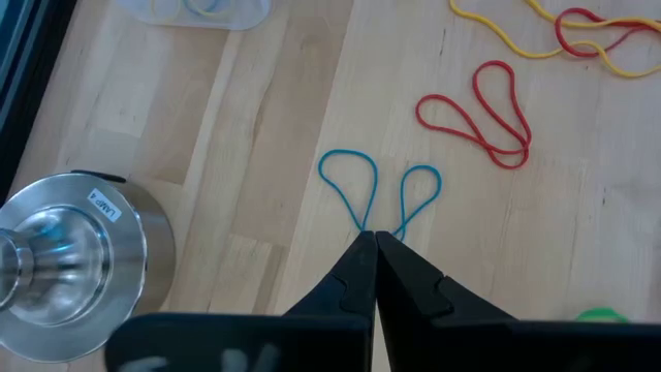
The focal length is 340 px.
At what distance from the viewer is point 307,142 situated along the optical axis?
0.25 metres

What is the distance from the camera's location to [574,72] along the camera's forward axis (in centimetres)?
23.6

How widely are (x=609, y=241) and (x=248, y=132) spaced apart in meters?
0.26

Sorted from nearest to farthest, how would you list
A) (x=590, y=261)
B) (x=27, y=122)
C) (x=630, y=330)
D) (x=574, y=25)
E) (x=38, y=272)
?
(x=630, y=330) < (x=38, y=272) < (x=590, y=261) < (x=574, y=25) < (x=27, y=122)

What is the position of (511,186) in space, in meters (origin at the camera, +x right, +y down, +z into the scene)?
(0.123, -0.002, 0.229)

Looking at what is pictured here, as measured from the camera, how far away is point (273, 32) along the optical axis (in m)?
0.27

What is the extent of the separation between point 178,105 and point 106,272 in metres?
0.13

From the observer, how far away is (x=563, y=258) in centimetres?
21.9

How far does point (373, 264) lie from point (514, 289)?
0.18 meters

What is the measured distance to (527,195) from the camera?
227mm

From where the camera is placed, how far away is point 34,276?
192mm

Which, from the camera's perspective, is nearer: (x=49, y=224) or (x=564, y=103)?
(x=49, y=224)

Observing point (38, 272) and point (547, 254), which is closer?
point (38, 272)

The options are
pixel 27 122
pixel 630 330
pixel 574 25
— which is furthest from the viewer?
pixel 27 122

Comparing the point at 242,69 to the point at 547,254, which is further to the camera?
the point at 242,69

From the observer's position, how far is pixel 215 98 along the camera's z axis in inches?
10.34

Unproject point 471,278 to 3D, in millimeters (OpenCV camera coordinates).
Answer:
(92, 59, 223)

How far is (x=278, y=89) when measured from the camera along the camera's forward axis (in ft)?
0.85

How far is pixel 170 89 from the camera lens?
268 mm

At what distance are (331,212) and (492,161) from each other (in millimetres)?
118

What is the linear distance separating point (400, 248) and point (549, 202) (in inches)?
7.30

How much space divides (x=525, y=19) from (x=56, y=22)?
38.2cm

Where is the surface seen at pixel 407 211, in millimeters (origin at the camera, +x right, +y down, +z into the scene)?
(52, 15, 234)
